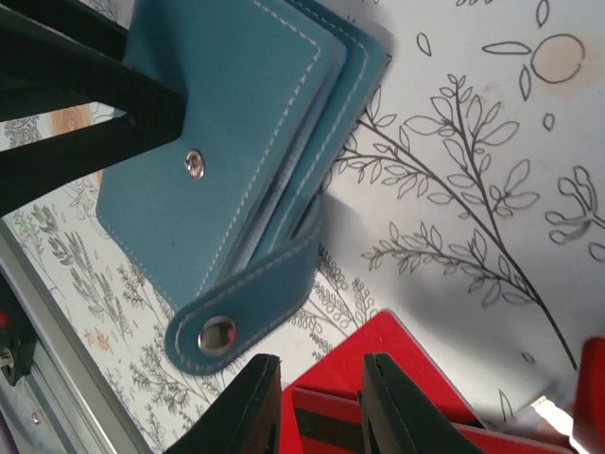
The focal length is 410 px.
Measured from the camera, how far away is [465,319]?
0.324 ft

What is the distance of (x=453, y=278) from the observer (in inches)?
3.88

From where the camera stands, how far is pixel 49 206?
0.235 m

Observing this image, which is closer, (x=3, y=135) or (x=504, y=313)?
(x=504, y=313)

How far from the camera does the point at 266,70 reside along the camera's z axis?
10.1 cm

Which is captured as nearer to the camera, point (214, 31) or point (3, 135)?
point (214, 31)

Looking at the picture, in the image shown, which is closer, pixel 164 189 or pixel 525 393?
pixel 525 393

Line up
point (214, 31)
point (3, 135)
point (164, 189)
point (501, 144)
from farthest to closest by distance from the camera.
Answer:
point (3, 135), point (164, 189), point (214, 31), point (501, 144)

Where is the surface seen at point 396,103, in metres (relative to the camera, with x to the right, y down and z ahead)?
(0.023, -0.030, 0.098)

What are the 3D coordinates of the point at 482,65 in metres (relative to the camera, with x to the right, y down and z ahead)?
(0.039, -0.034, 0.085)

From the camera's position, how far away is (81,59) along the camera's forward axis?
98mm

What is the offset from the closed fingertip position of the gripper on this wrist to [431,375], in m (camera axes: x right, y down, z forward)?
(0.029, 0.005, 0.012)

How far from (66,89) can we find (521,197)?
0.109 m

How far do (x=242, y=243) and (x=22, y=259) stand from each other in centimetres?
24.3

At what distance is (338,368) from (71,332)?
21.2 centimetres

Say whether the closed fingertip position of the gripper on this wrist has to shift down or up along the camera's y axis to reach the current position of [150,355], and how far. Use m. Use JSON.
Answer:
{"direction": "down", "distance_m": 0.028}

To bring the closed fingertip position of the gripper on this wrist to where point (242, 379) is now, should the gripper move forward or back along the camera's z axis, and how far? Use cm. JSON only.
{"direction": "back", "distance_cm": 1.7}

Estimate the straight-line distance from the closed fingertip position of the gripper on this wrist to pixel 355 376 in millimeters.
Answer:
32

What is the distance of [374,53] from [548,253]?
0.059 meters

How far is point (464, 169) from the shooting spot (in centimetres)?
9.2

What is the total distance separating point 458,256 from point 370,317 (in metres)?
0.033

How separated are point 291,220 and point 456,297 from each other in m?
0.047

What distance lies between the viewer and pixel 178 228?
0.134 m

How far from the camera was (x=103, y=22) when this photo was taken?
0.129 m

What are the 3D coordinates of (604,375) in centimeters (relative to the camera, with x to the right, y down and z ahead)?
(6.1, 3.0, 7.9)

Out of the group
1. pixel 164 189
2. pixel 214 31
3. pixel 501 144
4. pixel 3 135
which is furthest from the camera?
pixel 3 135

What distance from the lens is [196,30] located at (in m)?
0.112
